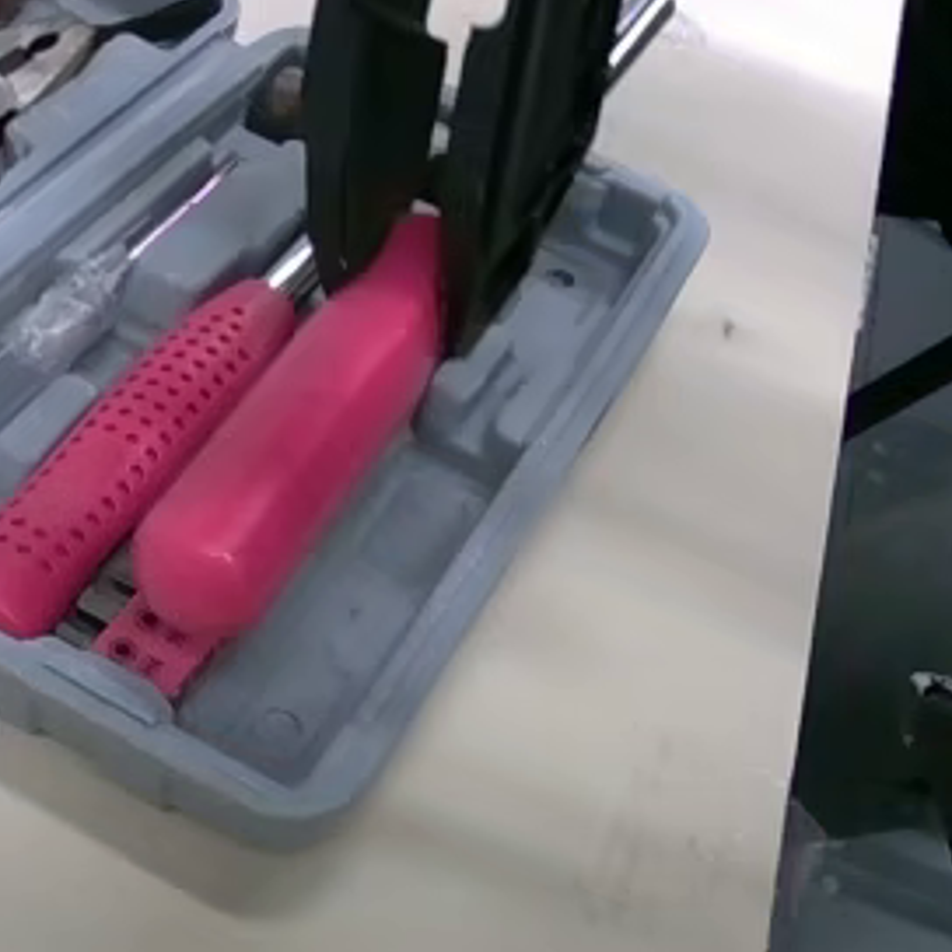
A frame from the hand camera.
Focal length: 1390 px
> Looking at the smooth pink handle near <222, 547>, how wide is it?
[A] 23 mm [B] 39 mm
[A] 23 mm
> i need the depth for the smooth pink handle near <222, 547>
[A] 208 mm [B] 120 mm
[A] 208 mm
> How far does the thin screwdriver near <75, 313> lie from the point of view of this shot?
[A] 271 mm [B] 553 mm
[A] 271 mm
